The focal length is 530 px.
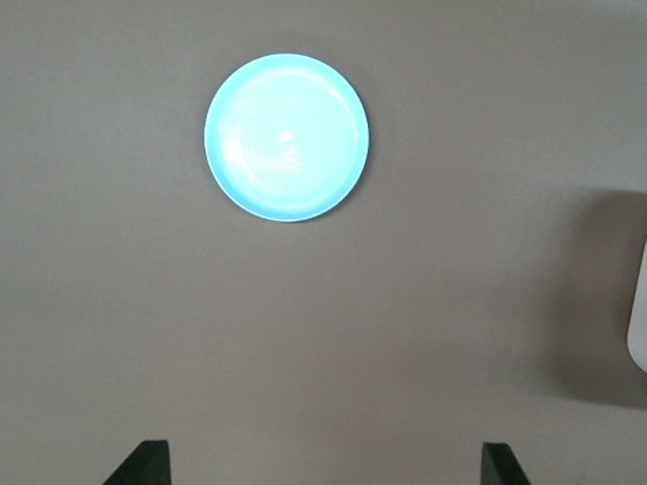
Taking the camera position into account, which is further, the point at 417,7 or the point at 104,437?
the point at 104,437

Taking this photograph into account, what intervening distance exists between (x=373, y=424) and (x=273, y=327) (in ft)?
0.563

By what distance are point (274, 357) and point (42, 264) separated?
11.78 inches

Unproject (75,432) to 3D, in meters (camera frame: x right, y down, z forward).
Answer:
(-0.309, 0.238, 0.664)

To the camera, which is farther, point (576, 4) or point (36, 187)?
point (36, 187)

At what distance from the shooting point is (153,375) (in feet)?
2.137

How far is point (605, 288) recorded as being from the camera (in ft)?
1.976

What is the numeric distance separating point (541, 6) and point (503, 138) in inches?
5.95

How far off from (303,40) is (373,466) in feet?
1.689

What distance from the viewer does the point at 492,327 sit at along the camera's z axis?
0.616 metres

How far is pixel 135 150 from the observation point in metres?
0.636

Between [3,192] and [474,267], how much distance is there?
1.854 feet

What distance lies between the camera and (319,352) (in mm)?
634

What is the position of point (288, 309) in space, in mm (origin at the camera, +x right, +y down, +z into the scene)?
(-41, 81, 634)

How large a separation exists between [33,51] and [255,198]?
30.6cm

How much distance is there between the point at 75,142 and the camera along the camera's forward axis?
64.1 centimetres

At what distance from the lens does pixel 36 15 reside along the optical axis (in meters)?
0.636

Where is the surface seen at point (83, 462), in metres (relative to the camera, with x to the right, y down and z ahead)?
(-0.301, 0.277, 0.665)

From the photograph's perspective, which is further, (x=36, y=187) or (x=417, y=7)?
(x=36, y=187)

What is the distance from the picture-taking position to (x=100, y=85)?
0.635 metres

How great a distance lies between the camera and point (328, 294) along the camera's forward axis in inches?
24.75
